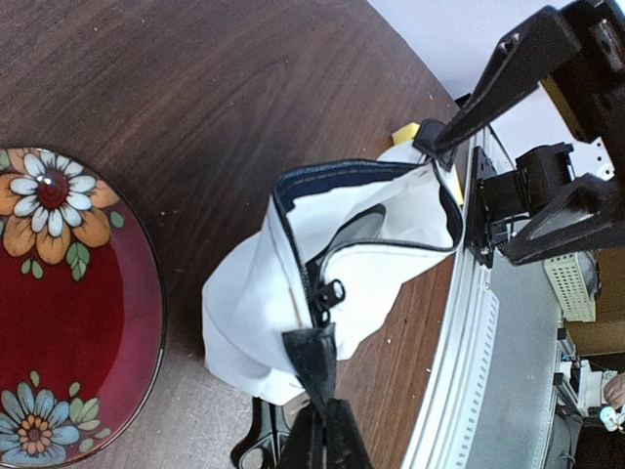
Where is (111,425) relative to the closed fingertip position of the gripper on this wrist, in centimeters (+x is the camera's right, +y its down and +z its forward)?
(-10.3, 3.5, 2.7)

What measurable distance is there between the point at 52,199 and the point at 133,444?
5.40 inches

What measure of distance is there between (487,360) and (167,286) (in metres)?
0.386

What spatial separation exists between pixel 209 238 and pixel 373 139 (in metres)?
0.197

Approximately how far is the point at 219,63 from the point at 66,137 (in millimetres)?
128

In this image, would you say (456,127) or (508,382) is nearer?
(456,127)

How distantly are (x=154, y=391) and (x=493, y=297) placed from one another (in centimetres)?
42.0

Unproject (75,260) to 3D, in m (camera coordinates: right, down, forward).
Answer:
(-0.125, 0.008, 0.135)

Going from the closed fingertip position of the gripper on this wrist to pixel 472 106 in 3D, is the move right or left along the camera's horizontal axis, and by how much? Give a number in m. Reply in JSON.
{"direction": "right", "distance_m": 0.061}

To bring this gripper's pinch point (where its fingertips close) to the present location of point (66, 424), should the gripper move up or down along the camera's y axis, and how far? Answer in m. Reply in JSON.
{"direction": "down", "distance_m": 0.035}

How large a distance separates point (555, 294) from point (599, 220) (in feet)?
2.348

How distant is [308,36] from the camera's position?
288 millimetres

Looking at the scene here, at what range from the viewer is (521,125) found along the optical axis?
52.3 cm

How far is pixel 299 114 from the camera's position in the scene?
25.9 cm

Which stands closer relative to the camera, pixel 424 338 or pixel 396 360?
pixel 396 360

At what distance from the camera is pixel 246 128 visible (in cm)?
22.5

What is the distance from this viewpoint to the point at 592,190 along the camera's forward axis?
0.132 meters

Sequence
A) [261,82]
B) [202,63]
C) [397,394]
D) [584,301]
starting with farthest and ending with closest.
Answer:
[584,301]
[397,394]
[261,82]
[202,63]

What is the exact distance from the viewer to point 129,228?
14.8cm

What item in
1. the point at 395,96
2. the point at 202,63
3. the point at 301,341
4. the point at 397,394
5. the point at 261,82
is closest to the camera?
the point at 301,341

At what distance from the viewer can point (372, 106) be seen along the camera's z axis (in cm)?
32.4

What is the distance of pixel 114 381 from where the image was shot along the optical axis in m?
0.132

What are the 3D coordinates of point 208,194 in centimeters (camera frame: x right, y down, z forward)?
(-7.1, -3.1, 19.8)

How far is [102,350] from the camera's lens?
134mm

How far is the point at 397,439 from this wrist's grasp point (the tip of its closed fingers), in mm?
215

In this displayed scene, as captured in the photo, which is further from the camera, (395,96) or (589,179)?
(395,96)

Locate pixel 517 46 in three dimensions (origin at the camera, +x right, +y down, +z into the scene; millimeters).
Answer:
(74, -75, 94)
